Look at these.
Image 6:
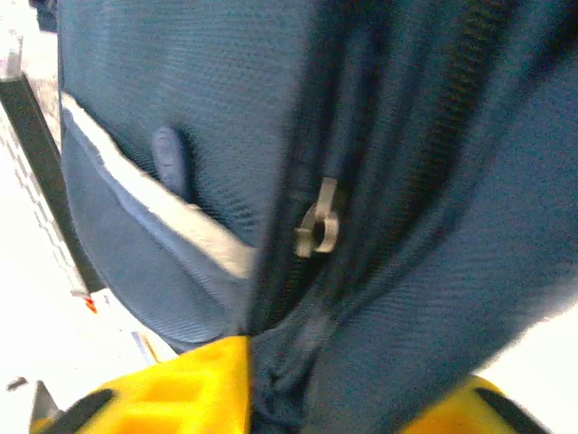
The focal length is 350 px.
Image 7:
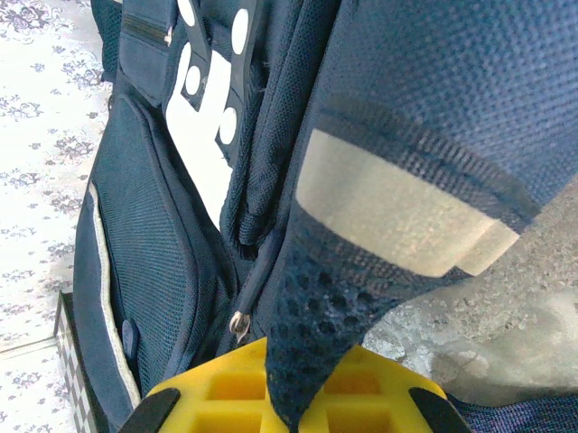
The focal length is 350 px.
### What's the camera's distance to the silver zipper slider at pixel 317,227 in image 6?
79 millimetres

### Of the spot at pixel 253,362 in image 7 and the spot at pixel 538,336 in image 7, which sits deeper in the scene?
the spot at pixel 538,336 in image 7

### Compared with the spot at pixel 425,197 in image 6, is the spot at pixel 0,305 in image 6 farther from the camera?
yes

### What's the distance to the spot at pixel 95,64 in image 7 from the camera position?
443 millimetres

